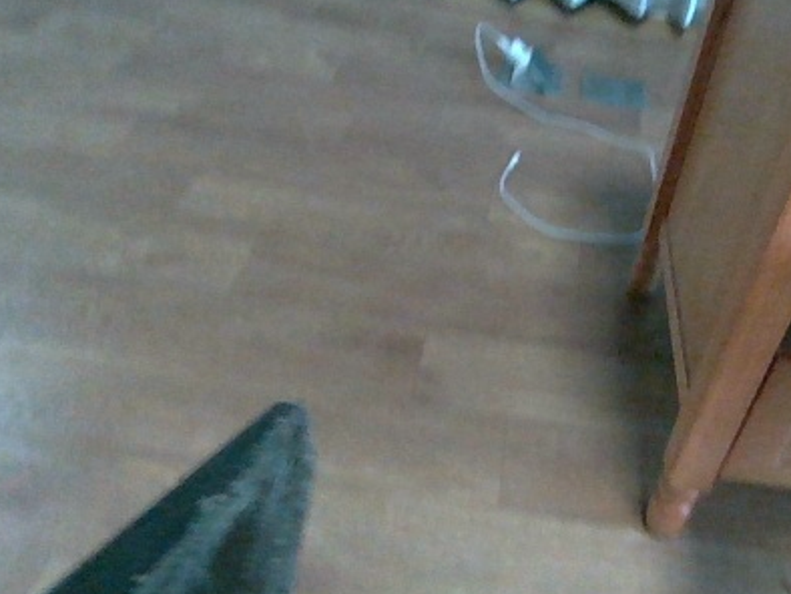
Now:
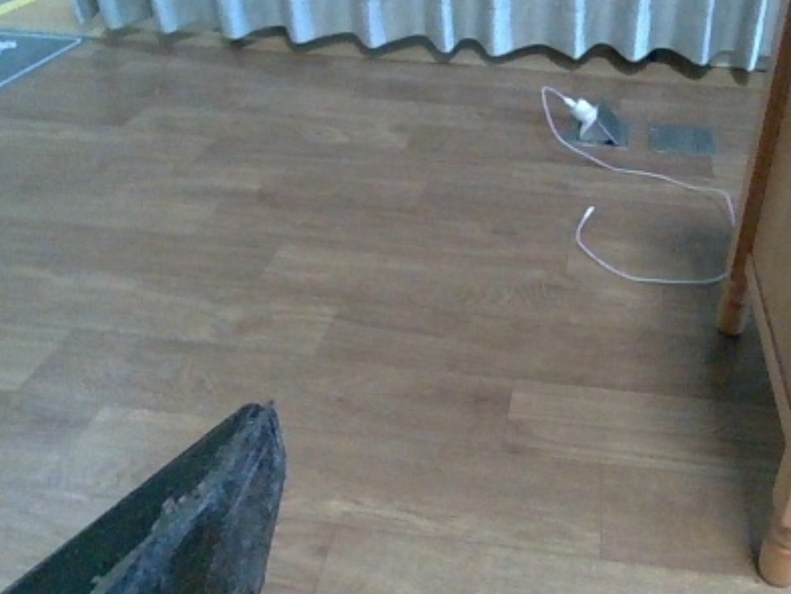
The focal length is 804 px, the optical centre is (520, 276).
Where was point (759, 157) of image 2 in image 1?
[681, 128]
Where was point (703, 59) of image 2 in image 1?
[641, 8]
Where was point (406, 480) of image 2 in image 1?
[315, 424]
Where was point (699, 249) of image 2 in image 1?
[619, 205]
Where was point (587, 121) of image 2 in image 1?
[520, 64]
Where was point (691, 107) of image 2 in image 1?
[625, 58]
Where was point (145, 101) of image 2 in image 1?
[54, 4]
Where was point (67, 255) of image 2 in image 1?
out of view
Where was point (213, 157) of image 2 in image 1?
[128, 73]
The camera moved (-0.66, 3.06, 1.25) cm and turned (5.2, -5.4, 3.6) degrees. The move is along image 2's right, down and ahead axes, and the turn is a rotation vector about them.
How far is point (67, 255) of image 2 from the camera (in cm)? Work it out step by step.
Same point in image 1: out of view, so can't triangulate
Depth ≈ 108.5 cm
